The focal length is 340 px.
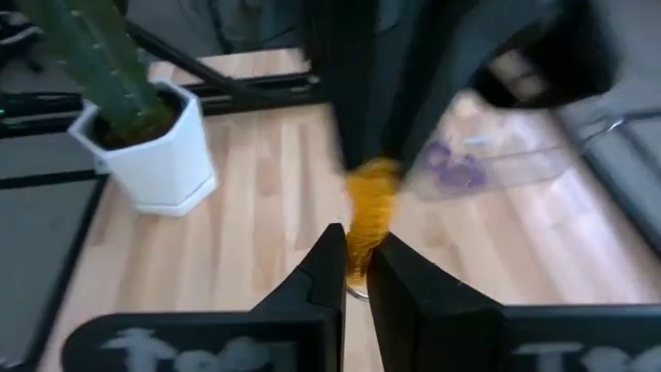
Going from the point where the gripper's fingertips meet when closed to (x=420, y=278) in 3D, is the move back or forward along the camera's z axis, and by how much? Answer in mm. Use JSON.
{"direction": "back", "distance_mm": 41}

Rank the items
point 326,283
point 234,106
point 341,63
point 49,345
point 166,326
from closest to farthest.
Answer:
point 166,326, point 326,283, point 341,63, point 49,345, point 234,106

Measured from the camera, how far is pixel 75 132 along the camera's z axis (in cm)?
38.3

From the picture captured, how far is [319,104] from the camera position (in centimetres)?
61.0

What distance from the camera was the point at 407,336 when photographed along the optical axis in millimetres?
66

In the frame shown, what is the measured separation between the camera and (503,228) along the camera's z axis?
0.444 meters

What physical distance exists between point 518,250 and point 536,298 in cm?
6.1

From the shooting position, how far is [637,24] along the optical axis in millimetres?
2217

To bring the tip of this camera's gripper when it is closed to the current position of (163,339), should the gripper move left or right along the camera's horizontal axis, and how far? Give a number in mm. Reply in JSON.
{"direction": "left", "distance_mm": 28}

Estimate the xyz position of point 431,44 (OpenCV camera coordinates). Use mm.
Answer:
(29, -40, 95)

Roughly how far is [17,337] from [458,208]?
56.8 cm

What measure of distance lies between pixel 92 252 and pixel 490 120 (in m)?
0.635

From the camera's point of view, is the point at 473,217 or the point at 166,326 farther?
the point at 473,217

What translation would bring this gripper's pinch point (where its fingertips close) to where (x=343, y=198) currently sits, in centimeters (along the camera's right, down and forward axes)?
(1.1, 0.2, 37.6)

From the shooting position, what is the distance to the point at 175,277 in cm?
42.3

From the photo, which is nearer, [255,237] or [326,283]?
[326,283]

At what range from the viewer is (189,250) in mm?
444

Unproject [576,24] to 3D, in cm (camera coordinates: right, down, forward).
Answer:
(9.7, -6.2, 12.9)

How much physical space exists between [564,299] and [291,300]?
44.5 centimetres

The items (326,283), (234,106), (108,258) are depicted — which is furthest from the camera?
(234,106)

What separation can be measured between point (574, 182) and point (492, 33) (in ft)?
1.611

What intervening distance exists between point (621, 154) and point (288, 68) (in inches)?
23.15

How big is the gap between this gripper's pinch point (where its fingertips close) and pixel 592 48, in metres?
0.119

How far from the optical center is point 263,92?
1.949 feet

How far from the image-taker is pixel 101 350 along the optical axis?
36 mm

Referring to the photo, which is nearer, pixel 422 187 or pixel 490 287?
pixel 490 287

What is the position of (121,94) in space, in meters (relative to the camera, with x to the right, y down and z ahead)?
(-0.220, -0.096, 0.354)
